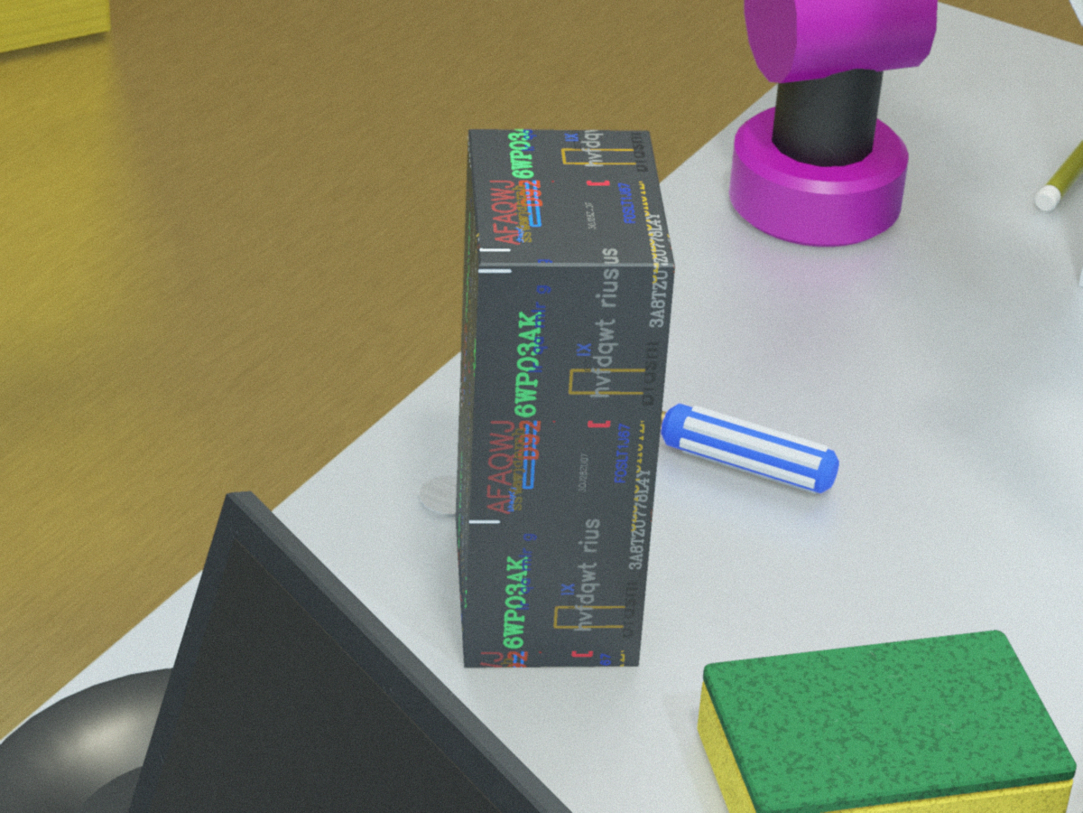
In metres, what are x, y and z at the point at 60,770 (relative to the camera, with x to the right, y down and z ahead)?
(-0.164, 0.124, 0.869)

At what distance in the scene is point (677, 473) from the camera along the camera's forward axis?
40.78 inches

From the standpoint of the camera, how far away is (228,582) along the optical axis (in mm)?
662

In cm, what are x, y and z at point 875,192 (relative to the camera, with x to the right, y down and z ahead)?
(15.3, -9.7, 116.6)

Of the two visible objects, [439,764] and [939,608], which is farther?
[939,608]

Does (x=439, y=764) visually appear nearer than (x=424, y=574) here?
Yes

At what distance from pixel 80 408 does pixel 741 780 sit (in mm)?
1651

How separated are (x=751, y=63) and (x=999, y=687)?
2211 mm

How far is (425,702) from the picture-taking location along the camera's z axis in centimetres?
60.4

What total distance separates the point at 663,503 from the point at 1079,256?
28.1cm

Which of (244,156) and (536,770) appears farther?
(244,156)

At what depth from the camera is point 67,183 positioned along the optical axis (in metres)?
2.754

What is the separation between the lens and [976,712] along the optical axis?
0.883 meters

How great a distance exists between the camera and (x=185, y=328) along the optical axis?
2.544m

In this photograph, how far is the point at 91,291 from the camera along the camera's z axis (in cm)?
259.0

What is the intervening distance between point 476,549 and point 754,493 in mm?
167

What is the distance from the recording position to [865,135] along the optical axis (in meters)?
1.167

